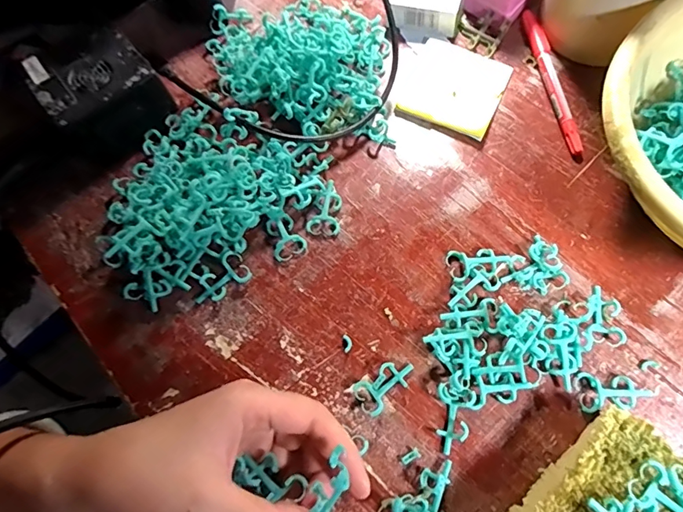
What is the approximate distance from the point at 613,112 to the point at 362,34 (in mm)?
203

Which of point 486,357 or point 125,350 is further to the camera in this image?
point 125,350

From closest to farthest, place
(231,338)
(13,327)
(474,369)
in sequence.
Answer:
(474,369), (231,338), (13,327)

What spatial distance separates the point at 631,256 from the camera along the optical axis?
297mm

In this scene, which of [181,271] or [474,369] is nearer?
[474,369]

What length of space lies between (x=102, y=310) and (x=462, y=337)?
0.803ft

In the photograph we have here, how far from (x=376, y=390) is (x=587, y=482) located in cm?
12.4

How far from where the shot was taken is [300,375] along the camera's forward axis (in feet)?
0.96

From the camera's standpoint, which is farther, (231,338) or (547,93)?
(547,93)

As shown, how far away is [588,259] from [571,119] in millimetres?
111

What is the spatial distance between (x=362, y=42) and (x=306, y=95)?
6.7 centimetres

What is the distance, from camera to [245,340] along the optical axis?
30.4 centimetres

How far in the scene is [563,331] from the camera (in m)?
0.27

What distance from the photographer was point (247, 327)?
308mm

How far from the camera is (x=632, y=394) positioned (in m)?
0.26

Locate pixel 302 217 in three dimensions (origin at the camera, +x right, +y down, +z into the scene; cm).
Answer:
(-2.8, -2.8, 33.2)

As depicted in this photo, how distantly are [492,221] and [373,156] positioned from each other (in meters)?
0.10

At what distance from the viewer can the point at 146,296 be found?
0.31m

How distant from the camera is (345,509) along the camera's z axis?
26.3 cm

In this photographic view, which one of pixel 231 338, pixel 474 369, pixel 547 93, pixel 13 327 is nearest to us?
pixel 474 369

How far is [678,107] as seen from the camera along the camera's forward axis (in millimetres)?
290

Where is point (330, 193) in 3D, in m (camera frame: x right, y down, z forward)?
(-0.007, -0.045, 0.326)

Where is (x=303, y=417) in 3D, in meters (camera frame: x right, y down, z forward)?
(-0.019, 0.084, 0.235)
